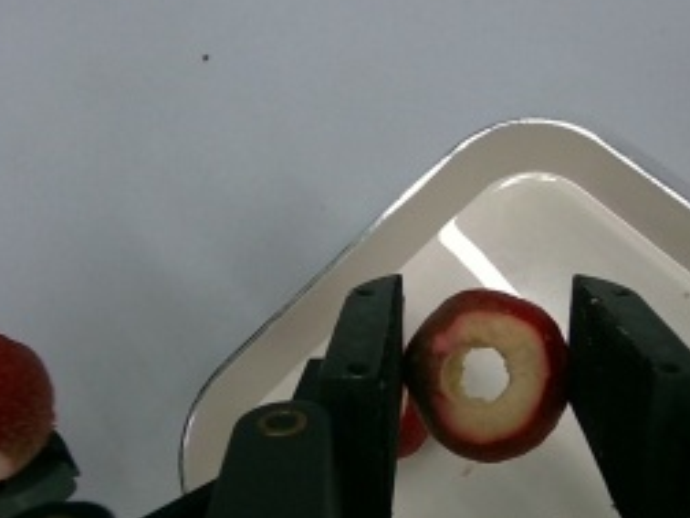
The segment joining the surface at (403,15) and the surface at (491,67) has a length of 4 centimetres.
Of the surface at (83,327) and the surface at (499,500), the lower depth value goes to the surface at (499,500).
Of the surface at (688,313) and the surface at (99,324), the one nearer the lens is the surface at (688,313).
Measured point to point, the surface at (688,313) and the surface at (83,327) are 20 centimetres apart.
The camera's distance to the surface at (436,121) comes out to 20 centimetres.
